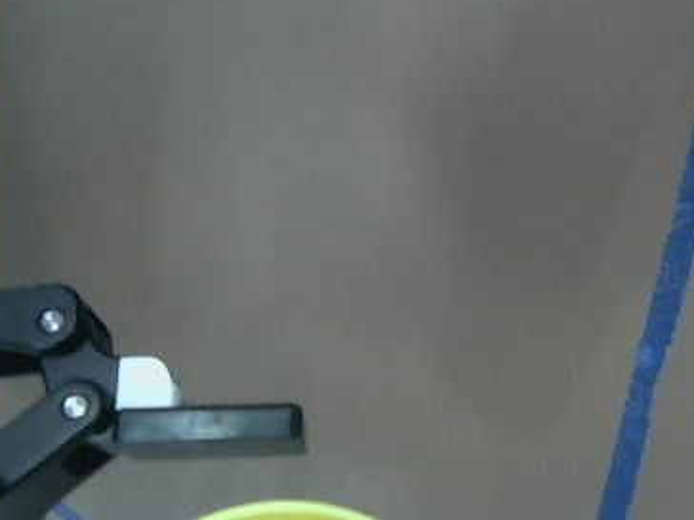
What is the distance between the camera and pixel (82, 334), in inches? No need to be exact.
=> Estimated at 8 inches.
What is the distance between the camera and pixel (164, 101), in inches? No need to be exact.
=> Estimated at 16 inches.
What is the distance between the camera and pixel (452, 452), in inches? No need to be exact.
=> Estimated at 13 inches.
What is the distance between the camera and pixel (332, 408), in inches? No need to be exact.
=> Estimated at 14 inches.
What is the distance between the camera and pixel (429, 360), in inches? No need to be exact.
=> Estimated at 13 inches.
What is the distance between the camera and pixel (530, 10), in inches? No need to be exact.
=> Estimated at 11 inches.
